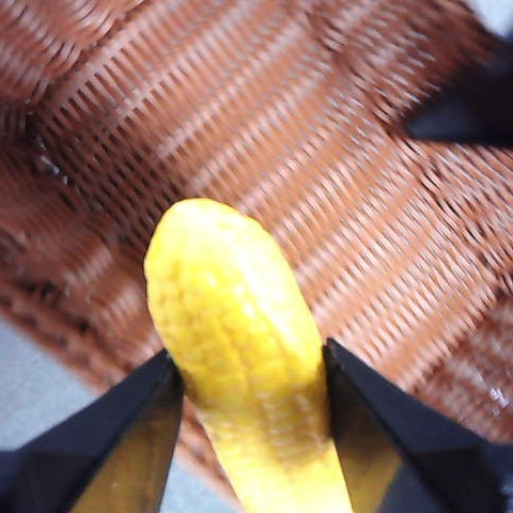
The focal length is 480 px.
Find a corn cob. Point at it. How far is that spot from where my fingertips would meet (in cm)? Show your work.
Where the fingertips would meet: at (253, 355), depth ≈ 13.3 cm
Corn cob: at (236, 354), depth ≈ 12.6 cm
Forward = object depth − fingertip depth = 12.6 − 13.3 = -0.7 cm
Right of the fingertips ≈ -0.4 cm
Down from the fingertips ≈ -0.1 cm
Total distance = √(forward² + right² + down²) = √((-0.7)² + (-0.4)² + (-0.1)²) = 0.8 cm
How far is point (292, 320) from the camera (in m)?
0.129
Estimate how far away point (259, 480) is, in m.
0.140
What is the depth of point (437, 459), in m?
0.095
